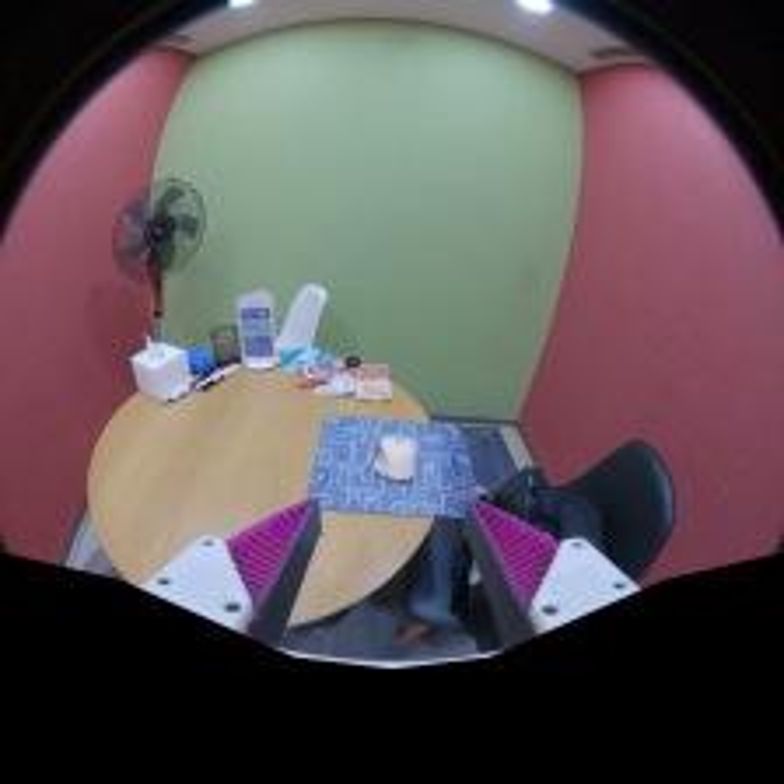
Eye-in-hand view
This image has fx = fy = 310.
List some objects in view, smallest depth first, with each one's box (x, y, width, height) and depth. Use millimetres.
- blue patterned mouse pad: [308, 416, 168, 102]; 512 mm
- beige computer mouse: [374, 434, 42, 46]; 514 mm
- white tissue box: [133, 343, 59, 56]; 565 mm
- white sign holder: [238, 290, 38, 81]; 744 mm
- orange snack packet: [298, 357, 38, 31]; 755 mm
- white chair: [276, 284, 53, 66]; 1237 mm

